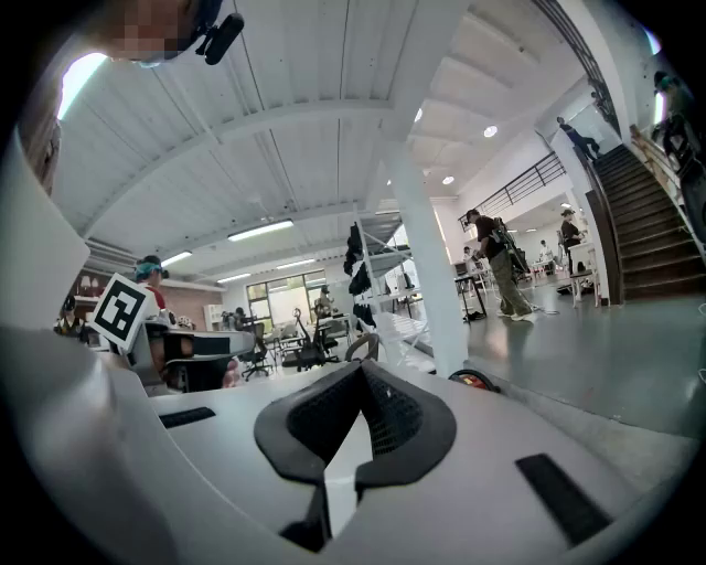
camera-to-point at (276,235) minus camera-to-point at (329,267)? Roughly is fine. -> Around -1.5 m
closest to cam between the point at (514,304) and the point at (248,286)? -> The point at (514,304)
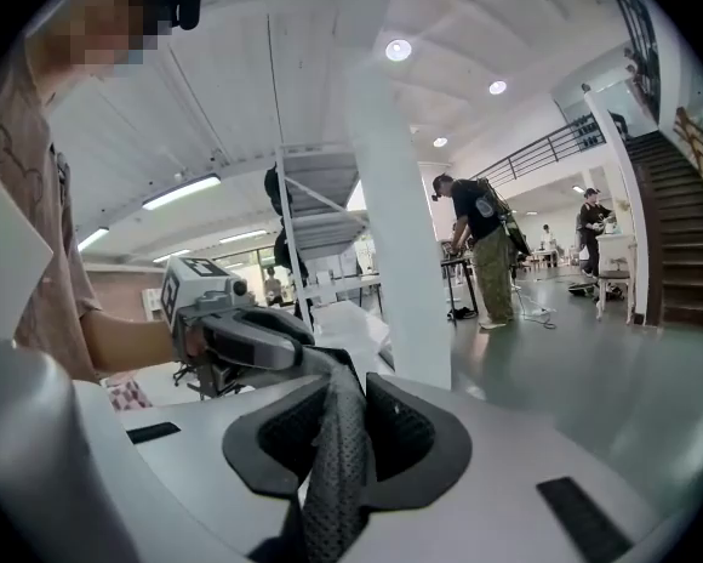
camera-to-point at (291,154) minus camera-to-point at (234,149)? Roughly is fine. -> Around -0.8 m
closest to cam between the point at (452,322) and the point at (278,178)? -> The point at (278,178)
